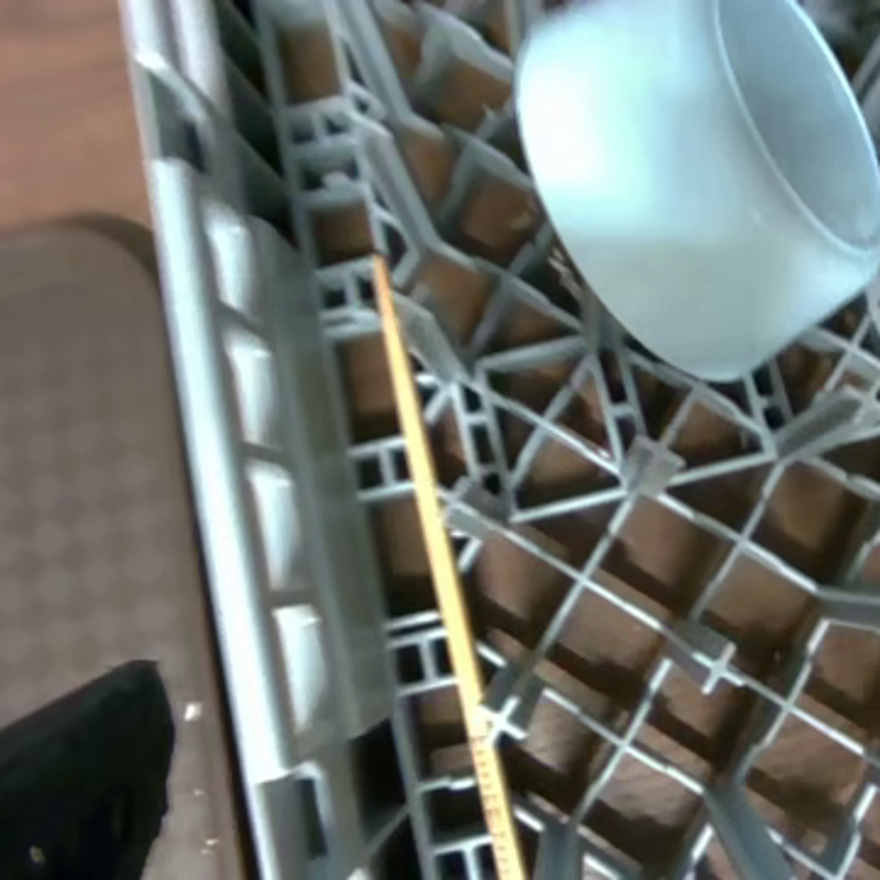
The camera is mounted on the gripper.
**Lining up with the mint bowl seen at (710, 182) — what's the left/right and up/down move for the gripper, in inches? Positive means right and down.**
(1.5, -1.9)

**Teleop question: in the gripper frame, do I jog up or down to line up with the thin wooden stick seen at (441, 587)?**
down

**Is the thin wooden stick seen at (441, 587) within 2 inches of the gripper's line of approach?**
nope

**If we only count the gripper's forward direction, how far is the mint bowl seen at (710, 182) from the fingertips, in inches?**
4.8

